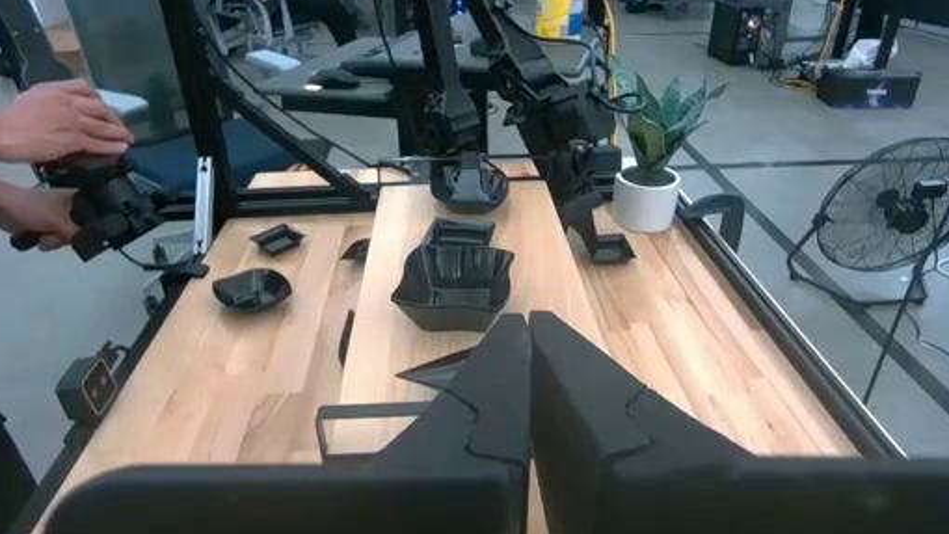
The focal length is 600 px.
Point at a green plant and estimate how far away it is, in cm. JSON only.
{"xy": [668, 118], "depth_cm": 83.2}
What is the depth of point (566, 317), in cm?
49.0
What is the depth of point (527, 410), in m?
0.070
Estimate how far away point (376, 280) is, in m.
0.541
